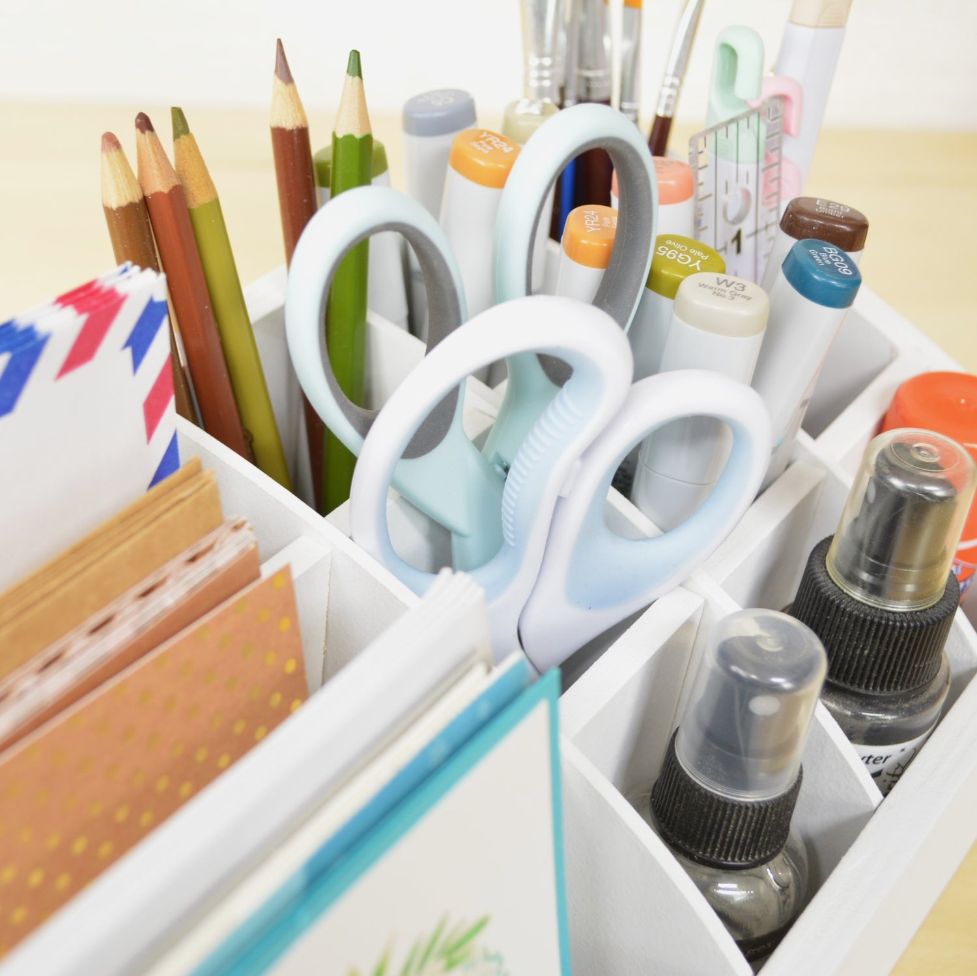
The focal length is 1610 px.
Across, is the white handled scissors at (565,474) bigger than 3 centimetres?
Yes

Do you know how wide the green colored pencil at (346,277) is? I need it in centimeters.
0.7

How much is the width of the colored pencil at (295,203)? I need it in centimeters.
0.8

